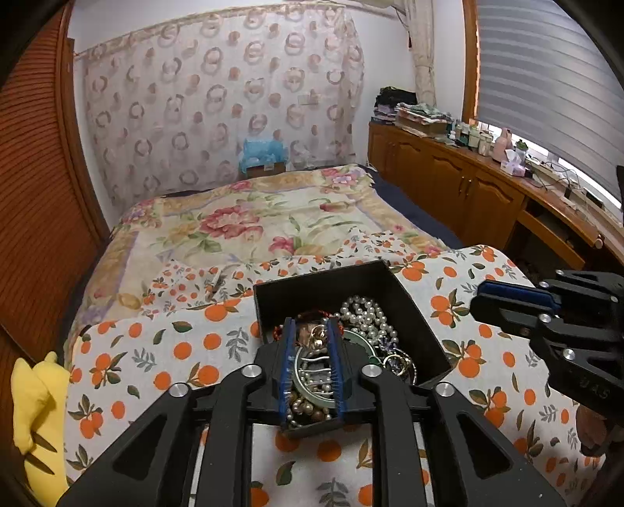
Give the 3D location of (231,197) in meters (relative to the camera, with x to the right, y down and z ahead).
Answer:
(-0.400, -0.336, 1.118)

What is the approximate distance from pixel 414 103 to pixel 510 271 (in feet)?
6.355

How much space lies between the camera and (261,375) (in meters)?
0.078

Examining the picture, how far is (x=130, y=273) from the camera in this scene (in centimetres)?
65.9

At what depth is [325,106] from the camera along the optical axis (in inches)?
65.18

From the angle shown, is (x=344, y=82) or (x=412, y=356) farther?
(x=344, y=82)

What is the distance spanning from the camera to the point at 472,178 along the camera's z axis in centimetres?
110.7

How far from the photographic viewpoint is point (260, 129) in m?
1.668

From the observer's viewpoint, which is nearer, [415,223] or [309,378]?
[309,378]

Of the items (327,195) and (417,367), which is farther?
(327,195)

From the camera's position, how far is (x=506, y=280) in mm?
281

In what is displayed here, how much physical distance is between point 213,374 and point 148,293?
571mm

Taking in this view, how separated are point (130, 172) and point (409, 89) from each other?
8.390 ft

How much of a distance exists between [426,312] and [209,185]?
1.963m

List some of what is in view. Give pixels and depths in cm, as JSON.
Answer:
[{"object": "orange-print cloth", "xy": [156, 351], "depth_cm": 20.8}, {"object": "cluttered wooden cabinet", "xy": [468, 187], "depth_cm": 114.7}, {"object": "floral bedspread", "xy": [242, 222], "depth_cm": 94.4}, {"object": "black box", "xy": [324, 281], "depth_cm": 22.4}]

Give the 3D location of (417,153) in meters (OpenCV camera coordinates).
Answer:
(0.762, -0.813, 1.482)

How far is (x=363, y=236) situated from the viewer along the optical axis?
76.2 cm

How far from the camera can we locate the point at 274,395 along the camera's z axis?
0.073 m
